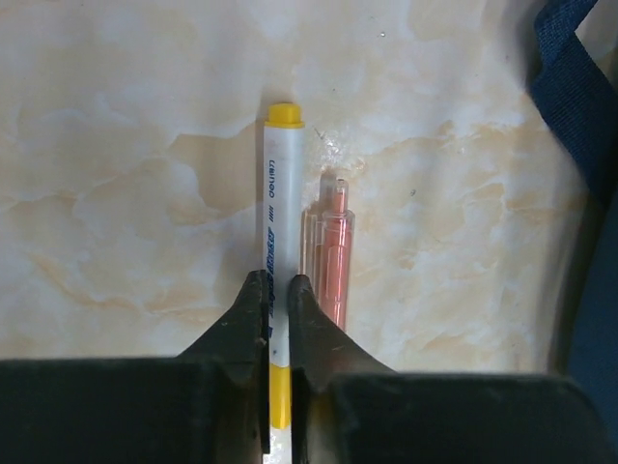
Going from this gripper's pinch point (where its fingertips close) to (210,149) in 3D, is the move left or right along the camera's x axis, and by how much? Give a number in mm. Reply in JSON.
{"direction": "left", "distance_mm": 21}

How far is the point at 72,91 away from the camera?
0.114m

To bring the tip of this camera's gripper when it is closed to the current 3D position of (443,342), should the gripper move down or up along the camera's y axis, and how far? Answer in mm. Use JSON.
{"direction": "down", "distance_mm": 31}

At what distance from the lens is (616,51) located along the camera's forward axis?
0.565 ft

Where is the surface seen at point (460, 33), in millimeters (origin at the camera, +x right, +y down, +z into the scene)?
(52, -69, 148)

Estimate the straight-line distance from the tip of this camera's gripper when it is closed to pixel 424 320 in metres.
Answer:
0.073

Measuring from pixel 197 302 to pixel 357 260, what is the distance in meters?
0.063

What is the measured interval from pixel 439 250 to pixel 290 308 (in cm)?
9.1

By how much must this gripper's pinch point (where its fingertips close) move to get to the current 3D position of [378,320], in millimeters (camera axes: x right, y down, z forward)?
(39, 18, 28)

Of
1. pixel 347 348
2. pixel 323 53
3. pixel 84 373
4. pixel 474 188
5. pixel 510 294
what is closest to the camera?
pixel 84 373

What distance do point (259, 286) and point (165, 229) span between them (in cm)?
3.8

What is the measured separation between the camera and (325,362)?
75 millimetres

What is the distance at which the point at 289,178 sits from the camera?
0.137 metres

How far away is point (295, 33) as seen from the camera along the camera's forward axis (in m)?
0.130

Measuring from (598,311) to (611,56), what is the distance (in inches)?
4.00

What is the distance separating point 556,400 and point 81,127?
0.128 meters

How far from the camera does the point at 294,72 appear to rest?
133mm

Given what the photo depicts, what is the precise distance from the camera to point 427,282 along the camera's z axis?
0.179 m

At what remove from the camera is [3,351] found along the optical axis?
5.09 inches

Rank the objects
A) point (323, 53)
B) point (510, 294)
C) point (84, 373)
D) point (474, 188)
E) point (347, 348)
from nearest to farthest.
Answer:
point (84, 373) → point (347, 348) → point (323, 53) → point (474, 188) → point (510, 294)

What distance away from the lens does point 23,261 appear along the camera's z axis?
0.123 meters

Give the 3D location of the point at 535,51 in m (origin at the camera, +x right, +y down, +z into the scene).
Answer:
(0.084, -0.067, 0.161)

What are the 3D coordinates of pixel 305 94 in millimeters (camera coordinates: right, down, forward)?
(-1, -45, 137)

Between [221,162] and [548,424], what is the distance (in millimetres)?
118

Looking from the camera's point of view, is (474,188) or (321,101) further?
(474,188)

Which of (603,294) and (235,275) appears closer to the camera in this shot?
(235,275)

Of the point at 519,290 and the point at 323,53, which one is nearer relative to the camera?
the point at 323,53
